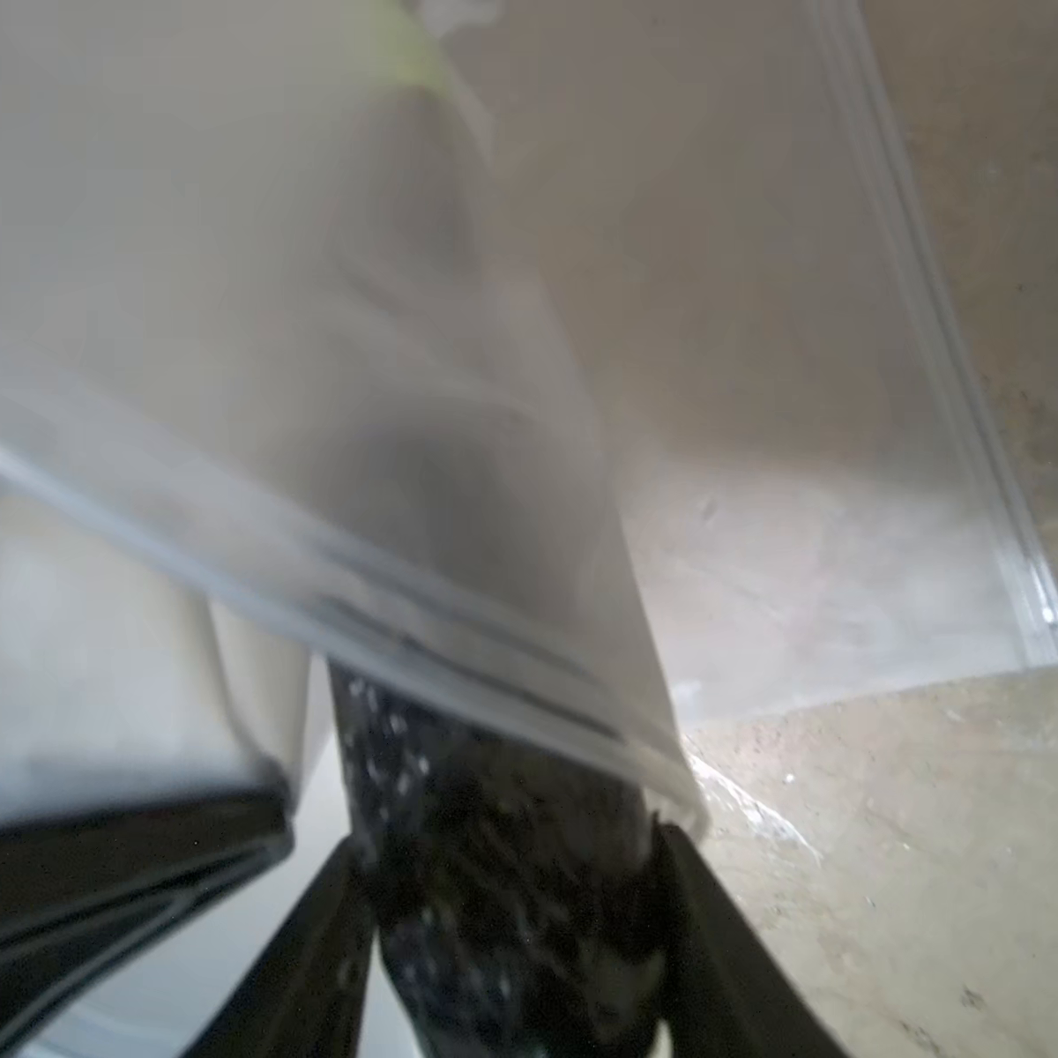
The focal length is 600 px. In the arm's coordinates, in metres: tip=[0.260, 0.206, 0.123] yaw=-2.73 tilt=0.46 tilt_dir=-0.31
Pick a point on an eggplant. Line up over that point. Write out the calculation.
Eggplant: pixel (488, 935)
Going straight down, the gripper lands at: (509, 865)
Gap right in the image ≈ 0.004 m
Gap up in the image ≈ 0.007 m (measured parallel to the ground, though from here the point appears below the landing spot)
Image right, in the arm's axes = (cos(yaw), sin(yaw)) = (cos(-2.73), sin(-2.73)) = (-0.916, -0.400)
Image up, in the arm's axes = (-sin(yaw), cos(yaw)) = (0.400, -0.916)
Move = gap right × image right + gap up × image up = 0.004 × (-0.916, -0.400) + 0.007 × (0.400, -0.916) = (-0.001, -0.008) m
Goal = tip + move = (0.260, 0.206) + (-0.001, -0.008) = (0.259, 0.198) m
Length of the move = √((-0.001)² + (-0.008)²) = 0.008 m
Lined up before moving (within 0.02 m)? 0.008 < 0.02, so yes
